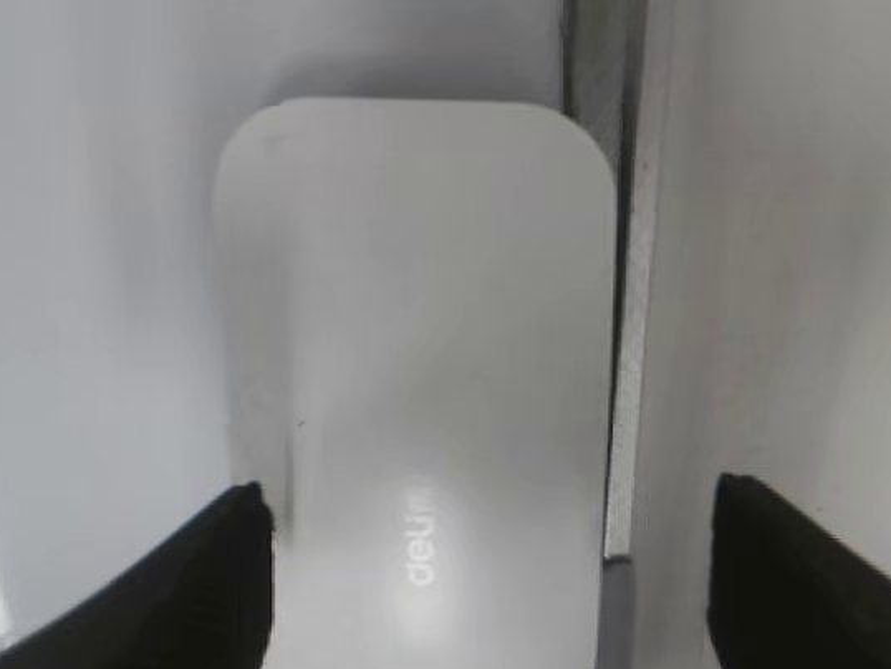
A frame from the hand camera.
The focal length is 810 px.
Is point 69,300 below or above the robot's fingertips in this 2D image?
Point 69,300 appears above the robot's fingertips in the 2D image.
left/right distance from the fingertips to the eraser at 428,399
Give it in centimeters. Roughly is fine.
Just about 1 cm left.
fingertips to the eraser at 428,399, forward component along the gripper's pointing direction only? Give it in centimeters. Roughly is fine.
Estimated 2 cm.
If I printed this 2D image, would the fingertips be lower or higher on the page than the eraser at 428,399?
The fingertips are lower in the 2D image.
